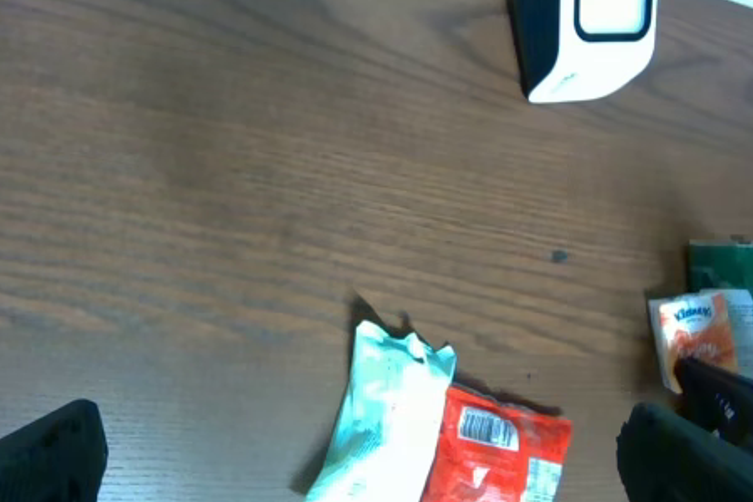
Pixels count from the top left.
Q1. sideways and vertical correction to aim the gripper at the red snack bag at (x=504, y=442), in m?
A1. Translate 0.099 metres right and 0.211 metres down.

Q2. Suppose you drive the end effector forward by 0.4 metres. Would you still come up short of the red snack bag at (x=504, y=442)?
A2. no

